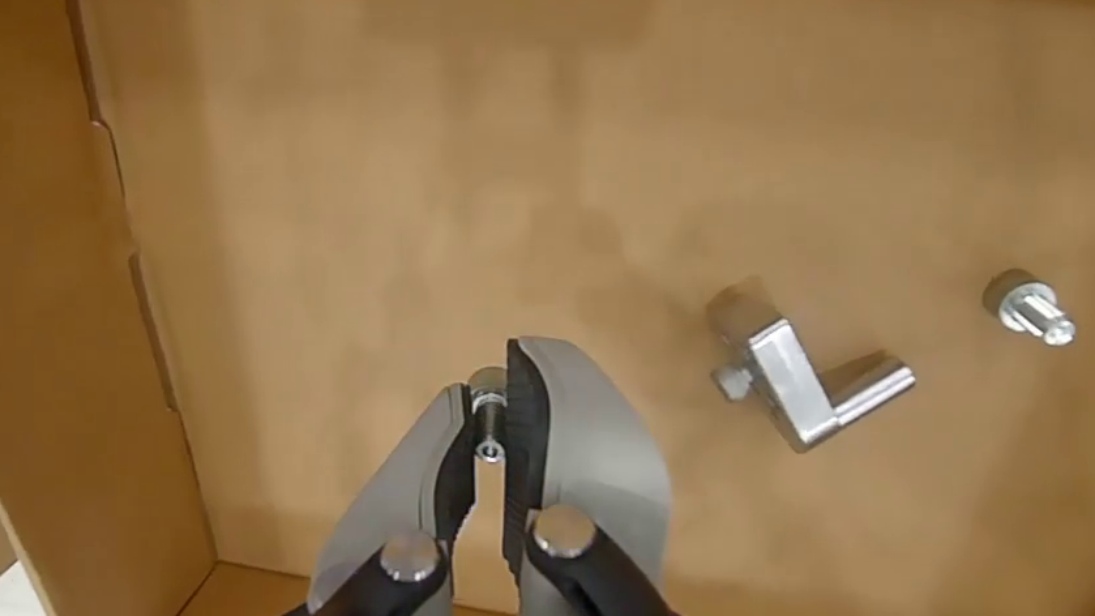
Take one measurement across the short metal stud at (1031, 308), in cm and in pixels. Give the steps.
Physical size ≈ 2.1 cm
Edges: (988, 285), (1075, 331)
Size in pixels = √((1075 − 988)² + (331 − 285)²) = 98 px
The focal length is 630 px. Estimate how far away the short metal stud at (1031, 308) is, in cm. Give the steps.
Distance from the camera = focal length × physical size / size in pixels = 630 × 2.1 / 98 = 13.5 cm
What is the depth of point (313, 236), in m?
0.17
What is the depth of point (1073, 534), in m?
0.17
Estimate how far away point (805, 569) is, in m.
0.20
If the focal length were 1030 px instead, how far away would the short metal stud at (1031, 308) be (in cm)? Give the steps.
Distance from the camera = focal length × physical size / size in pixels = 1030 × 2.1 / 98 = 22.1 cm
